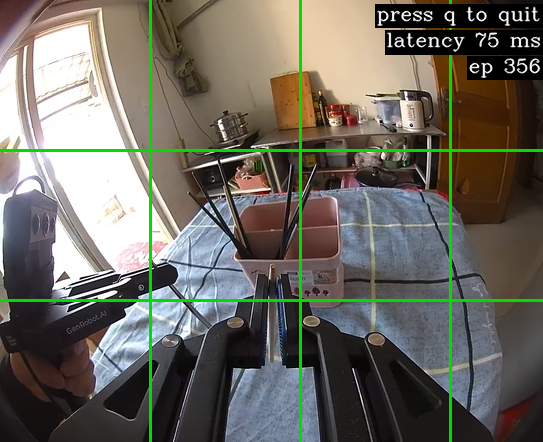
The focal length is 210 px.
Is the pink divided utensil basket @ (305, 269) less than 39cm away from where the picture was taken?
yep

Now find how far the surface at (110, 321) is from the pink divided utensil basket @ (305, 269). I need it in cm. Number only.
22.8

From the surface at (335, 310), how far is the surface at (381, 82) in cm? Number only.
157.0

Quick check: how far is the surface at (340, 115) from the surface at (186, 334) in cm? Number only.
152.0

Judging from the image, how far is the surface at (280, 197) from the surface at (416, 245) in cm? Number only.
41.5

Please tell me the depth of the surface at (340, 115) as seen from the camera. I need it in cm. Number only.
127.0

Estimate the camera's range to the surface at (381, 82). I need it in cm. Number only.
106.7

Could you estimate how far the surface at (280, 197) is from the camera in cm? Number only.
63.5

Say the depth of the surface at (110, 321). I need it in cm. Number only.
9.8

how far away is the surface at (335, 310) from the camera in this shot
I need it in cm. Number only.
29.8

